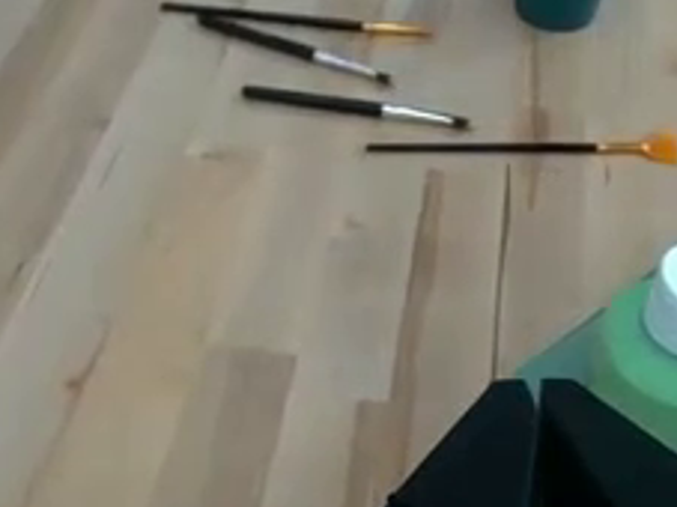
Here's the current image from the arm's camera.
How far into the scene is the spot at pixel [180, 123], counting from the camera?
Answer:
21.8 inches
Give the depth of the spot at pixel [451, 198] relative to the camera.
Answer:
20.2 inches
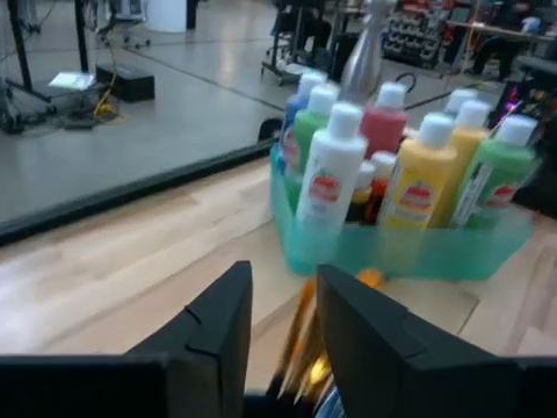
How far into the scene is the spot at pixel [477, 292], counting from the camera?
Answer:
16.0 inches
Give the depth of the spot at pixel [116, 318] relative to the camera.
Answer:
11.9 inches
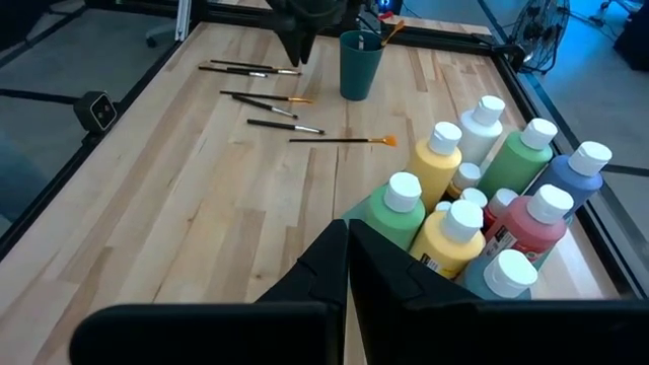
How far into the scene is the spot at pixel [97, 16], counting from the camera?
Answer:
100.2 inches
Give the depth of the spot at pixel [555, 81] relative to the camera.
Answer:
100.1 inches
